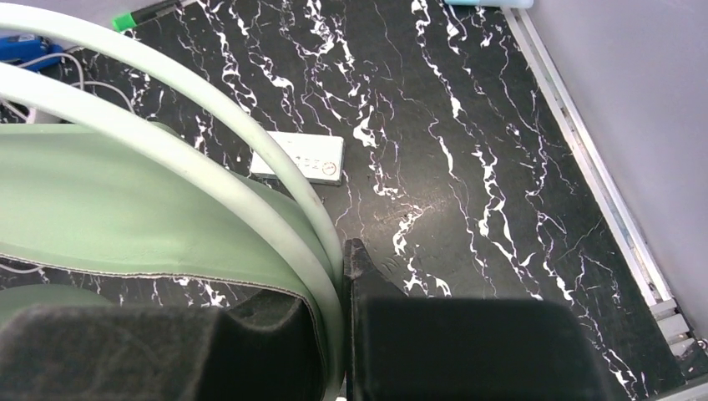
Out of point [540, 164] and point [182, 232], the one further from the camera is point [540, 164].
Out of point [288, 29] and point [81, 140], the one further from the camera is point [288, 29].
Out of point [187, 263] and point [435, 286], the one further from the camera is point [435, 286].
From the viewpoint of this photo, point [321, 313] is 3.9 inches away.
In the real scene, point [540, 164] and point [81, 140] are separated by 18.8 inches, point to point.
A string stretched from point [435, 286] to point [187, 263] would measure 15.7 inches.
